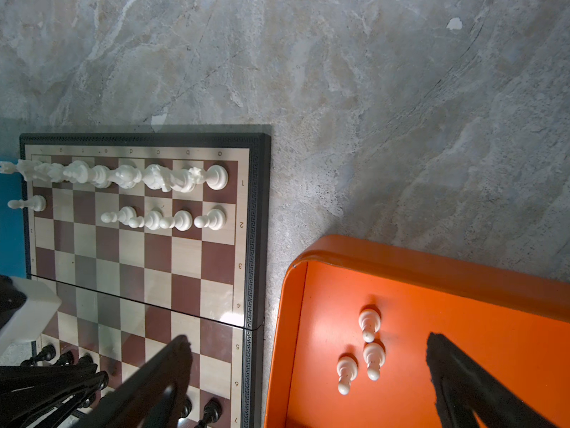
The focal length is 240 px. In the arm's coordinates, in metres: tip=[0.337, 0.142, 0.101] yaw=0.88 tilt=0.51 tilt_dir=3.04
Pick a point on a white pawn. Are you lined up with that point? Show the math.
White pawn: pixel (346, 367)
Spot straight below the gripper: (339, 275)
Offset right in the image ≈ 0.006 m
Offset up in the image ≈ -0.062 m
Image right, in the arm's axes = (cos(yaw), sin(yaw)) = (cos(0.88), sin(0.88)) = (0.637, 0.771)
Image up, in the arm's axes = (-sin(yaw), cos(yaw)) = (-0.771, 0.637)
Move = offset right × image right + offset up × image up = 0.006 × (0.637, 0.771) + (-0.062) × (-0.771, 0.637) = (0.052, -0.035) m
Target = tip + move = (0.337, 0.142) + (0.052, -0.035) = (0.389, 0.107) m
Length of the move = √(0.052² + (-0.035)²) = 0.063 m
Lined up (within 0.02 m)? 0.063 ≥ 0.02, so no
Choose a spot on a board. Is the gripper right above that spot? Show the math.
Board: pixel (144, 286)
Spot straight below the gripper: (339, 275)
Offset right in the image ≈ -0.179 m
Offset up in the image ≈ -0.020 m
Image right, in the arm's axes = (cos(yaw), sin(yaw)) = (cos(0.88), sin(0.88)) = (0.637, 0.771)
Image up, in the arm's axes = (-sin(yaw), cos(yaw)) = (-0.771, 0.637)
Move = offset right × image right + offset up × image up = -0.179 × (0.637, 0.771) + (-0.020) × (-0.771, 0.637) = (-0.099, -0.151) m
Target = tip + move = (0.337, 0.142) + (-0.099, -0.151) = (0.238, -0.009) m
Length of the move = √((-0.099)² + (-0.151)²) = 0.181 m
Lined up (within 0.02 m)? 0.181 ≥ 0.02, so no
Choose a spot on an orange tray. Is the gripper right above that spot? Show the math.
Orange tray: pixel (555, 341)
Spot straight below the gripper: (339, 275)
Offset right in the image ≈ 0.132 m
Offset up in the image ≈ -0.027 m
Image right, in the arm's axes = (cos(yaw), sin(yaw)) = (cos(0.88), sin(0.88)) = (0.637, 0.771)
Image up, in the arm's axes = (-sin(yaw), cos(yaw)) = (-0.771, 0.637)
Move = offset right × image right + offset up × image up = 0.132 × (0.637, 0.771) + (-0.027) × (-0.771, 0.637) = (0.105, 0.085) m
Target = tip + move = (0.337, 0.142) + (0.105, 0.085) = (0.442, 0.227) m
Length of the move = √(0.105² + 0.085²) = 0.135 m
Lined up (within 0.02 m)? 0.135 ≥ 0.02, so no
